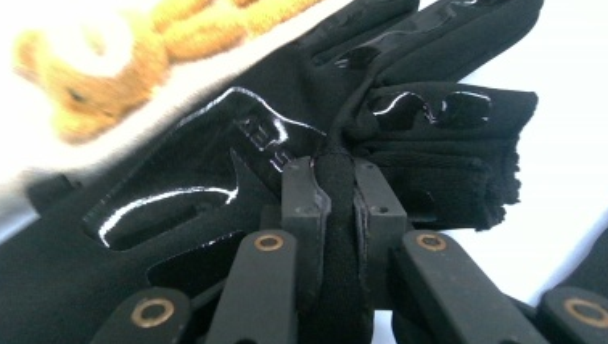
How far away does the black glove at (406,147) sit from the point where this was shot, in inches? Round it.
It's about 4 in away.

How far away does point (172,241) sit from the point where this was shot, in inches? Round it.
It's about 3 in away.

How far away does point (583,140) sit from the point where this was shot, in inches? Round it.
It's about 6 in away.

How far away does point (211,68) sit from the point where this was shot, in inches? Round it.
It's about 5 in away.

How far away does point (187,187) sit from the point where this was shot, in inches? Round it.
It's about 4 in away.

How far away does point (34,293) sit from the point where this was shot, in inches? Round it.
It's about 3 in away.

